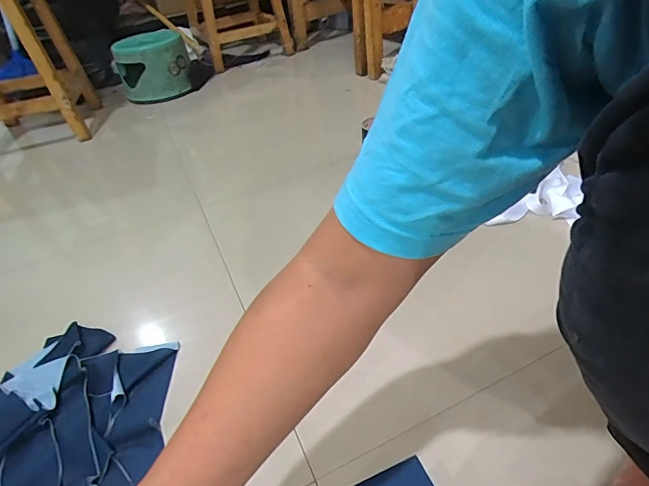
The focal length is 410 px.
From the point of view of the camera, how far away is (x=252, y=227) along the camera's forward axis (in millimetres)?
779

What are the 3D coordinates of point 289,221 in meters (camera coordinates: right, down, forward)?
(-0.067, -0.042, 0.790)

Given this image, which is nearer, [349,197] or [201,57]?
[349,197]

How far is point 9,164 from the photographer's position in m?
1.079

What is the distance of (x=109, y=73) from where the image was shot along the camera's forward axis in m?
1.373

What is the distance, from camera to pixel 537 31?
17.0cm

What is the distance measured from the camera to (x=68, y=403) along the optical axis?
49.8 centimetres

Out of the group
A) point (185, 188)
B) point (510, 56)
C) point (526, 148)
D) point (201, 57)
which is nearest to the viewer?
point (510, 56)

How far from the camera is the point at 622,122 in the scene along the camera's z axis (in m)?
0.179

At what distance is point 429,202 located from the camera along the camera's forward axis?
0.234 metres

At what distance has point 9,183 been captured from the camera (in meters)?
1.065

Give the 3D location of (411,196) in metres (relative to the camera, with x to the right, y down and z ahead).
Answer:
(0.050, -0.027, 0.236)

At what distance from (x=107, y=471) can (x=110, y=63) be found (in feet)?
4.259

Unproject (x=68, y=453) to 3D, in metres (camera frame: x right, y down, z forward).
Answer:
(-0.288, 0.237, 0.461)

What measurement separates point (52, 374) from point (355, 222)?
0.472 meters

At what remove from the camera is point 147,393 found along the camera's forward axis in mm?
517

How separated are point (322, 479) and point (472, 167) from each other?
35.8 centimetres

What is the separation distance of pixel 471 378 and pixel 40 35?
1.380 metres

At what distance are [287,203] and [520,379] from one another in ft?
1.697

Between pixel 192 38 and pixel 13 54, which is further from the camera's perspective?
pixel 192 38

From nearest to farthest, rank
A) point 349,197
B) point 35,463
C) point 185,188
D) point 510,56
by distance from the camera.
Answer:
point 510,56, point 349,197, point 35,463, point 185,188

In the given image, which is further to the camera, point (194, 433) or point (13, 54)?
point (13, 54)

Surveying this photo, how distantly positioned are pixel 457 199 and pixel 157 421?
0.430 metres
